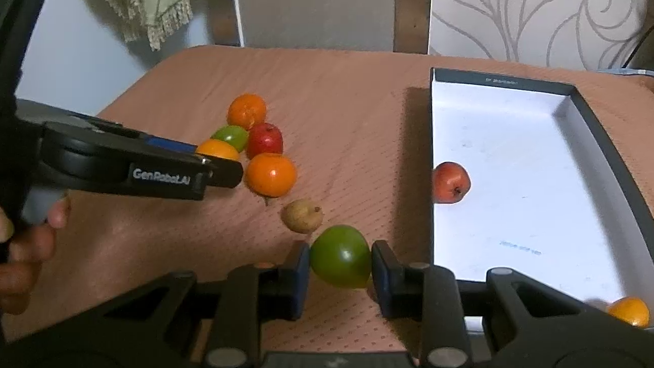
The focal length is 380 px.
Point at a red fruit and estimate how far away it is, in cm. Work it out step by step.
Position in the image: (449, 182)
Opposite edges: (451, 162), (451, 203)
Span in pixels = 203 - 162 = 41 px
Actual span ~ 3.1 cm
Depth = focal length * actual span / span in pixels = 380 * 3.1 / 41 = 28.7 cm
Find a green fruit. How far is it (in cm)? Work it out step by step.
Position in the image: (338, 253)
Opposite edges: (340, 225), (340, 286)
Span in pixels = 286 - 225 = 61 px
Actual span ~ 2.5 cm
Depth = focal length * actual span / span in pixels = 380 * 2.5 / 61 = 15.6 cm
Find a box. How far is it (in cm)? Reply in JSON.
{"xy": [553, 205], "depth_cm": 27.7}
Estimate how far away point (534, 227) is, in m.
0.26
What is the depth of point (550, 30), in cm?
57.6
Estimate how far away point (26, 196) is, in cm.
13.7
